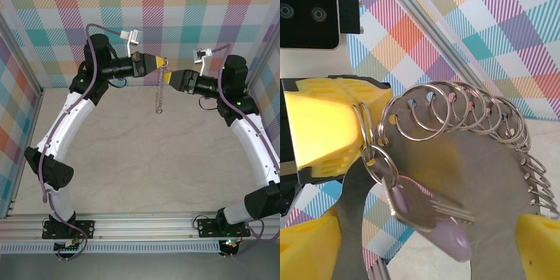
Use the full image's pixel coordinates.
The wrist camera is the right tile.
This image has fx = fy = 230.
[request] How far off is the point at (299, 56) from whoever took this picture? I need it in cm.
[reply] 14.7 cm
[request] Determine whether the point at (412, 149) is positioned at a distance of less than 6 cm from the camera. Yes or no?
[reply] no
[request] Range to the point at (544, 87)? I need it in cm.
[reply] 63.2 cm
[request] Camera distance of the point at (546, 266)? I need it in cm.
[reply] 7.1 cm
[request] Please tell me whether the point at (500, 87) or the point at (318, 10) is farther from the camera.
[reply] the point at (500, 87)
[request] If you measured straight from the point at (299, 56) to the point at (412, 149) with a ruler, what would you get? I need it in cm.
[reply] 10.8 cm
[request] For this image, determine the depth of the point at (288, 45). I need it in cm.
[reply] 14.1 cm
